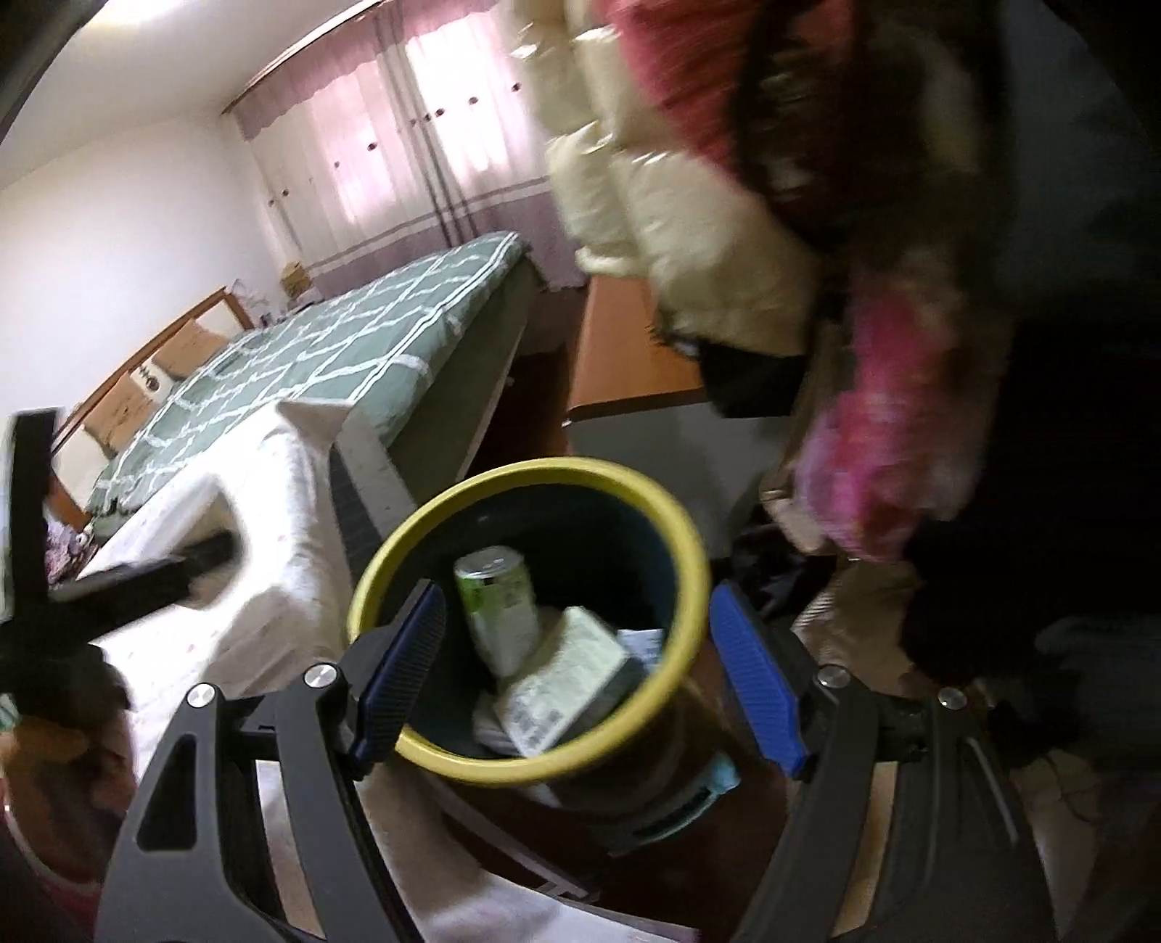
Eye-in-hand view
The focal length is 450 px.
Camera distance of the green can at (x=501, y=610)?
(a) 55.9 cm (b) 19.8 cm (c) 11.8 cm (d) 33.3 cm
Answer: d
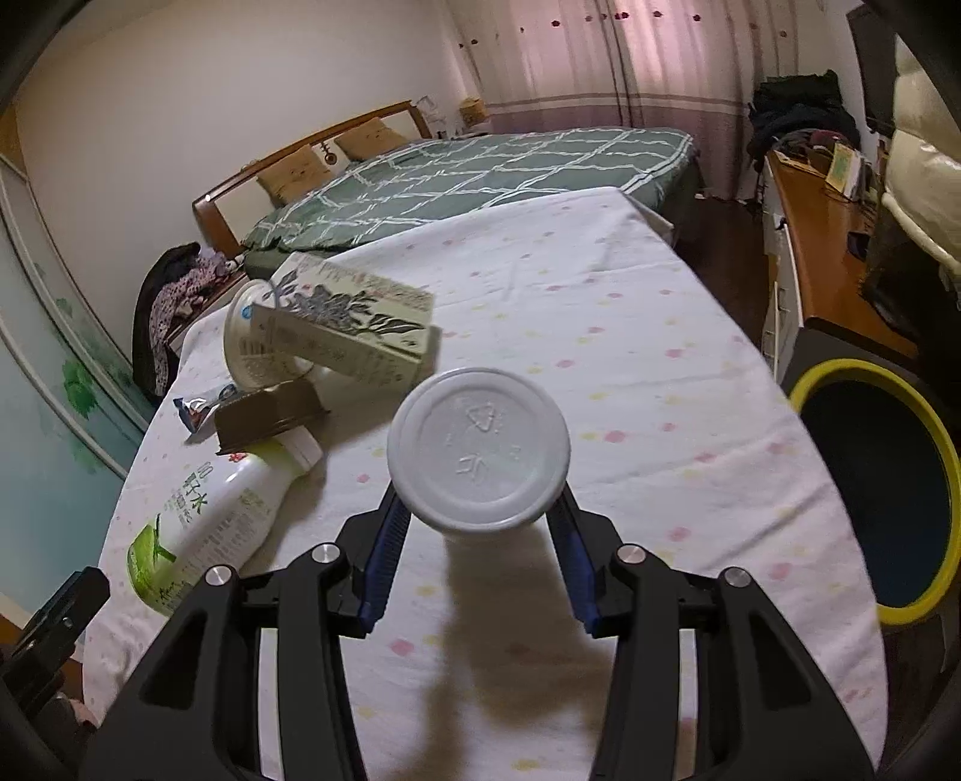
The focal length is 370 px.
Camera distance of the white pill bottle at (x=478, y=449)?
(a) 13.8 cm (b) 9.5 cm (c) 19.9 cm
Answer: b
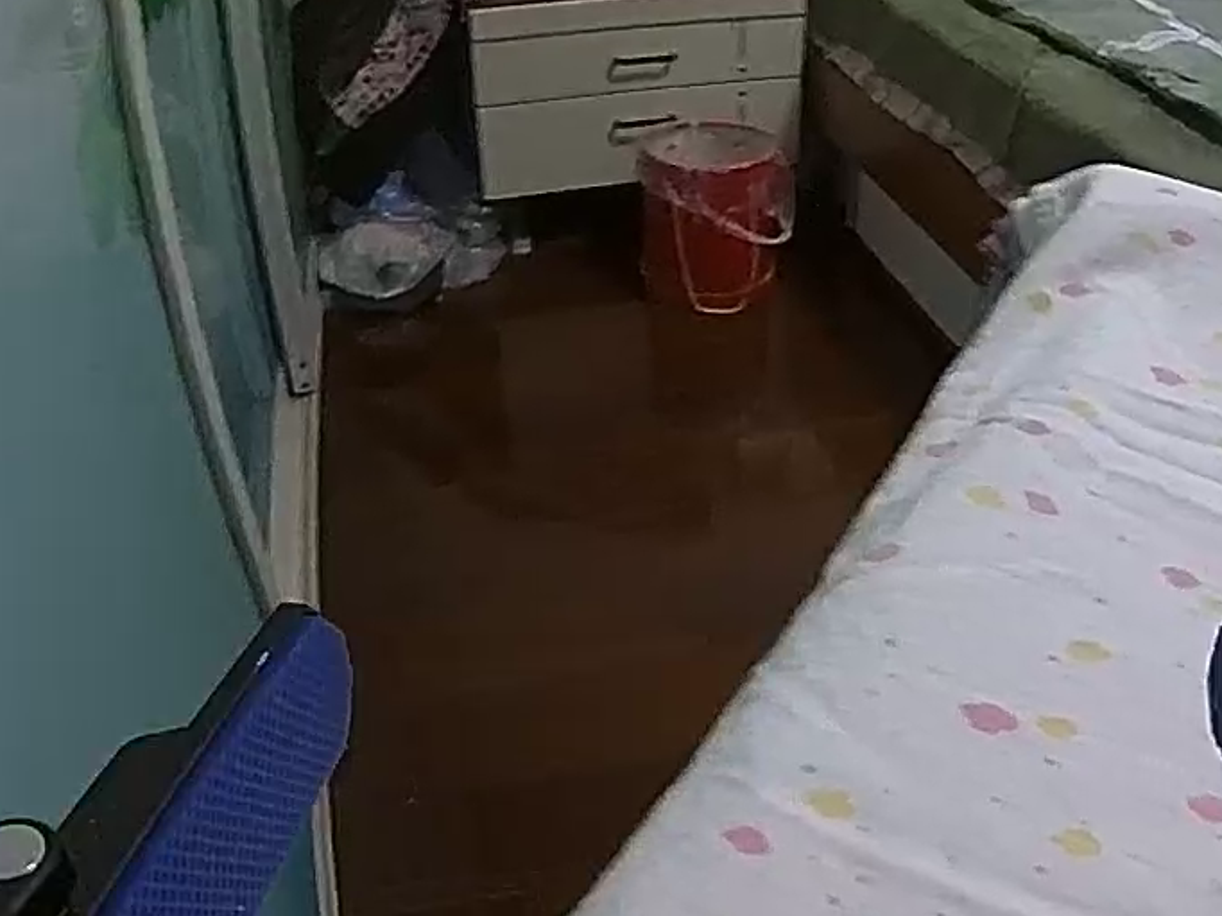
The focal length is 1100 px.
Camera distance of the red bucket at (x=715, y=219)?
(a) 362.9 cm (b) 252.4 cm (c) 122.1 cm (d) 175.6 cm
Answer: d
